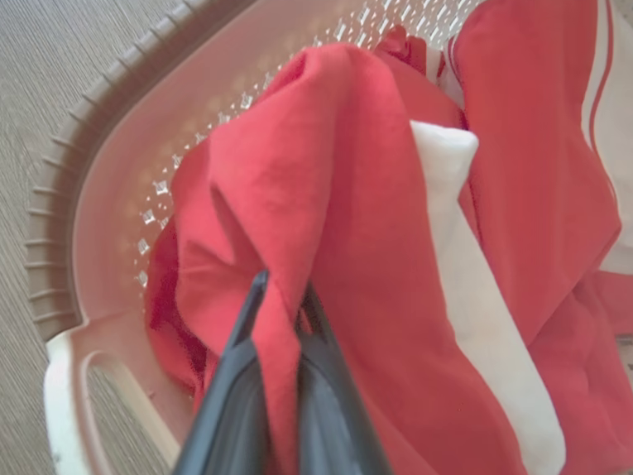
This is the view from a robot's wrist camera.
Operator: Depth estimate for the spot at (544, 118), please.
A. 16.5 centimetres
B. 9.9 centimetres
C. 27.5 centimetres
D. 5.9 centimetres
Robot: A
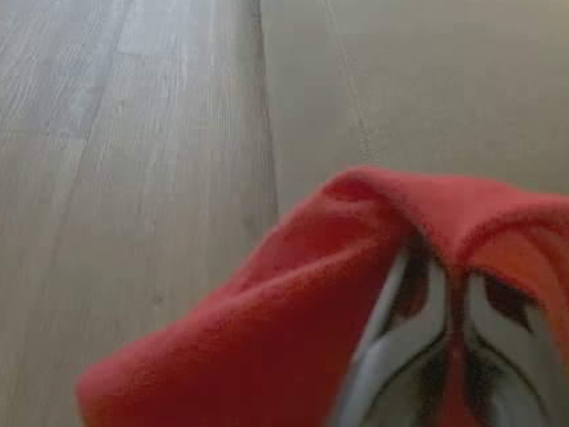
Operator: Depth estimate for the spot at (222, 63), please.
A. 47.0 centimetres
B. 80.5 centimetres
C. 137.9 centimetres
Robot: C
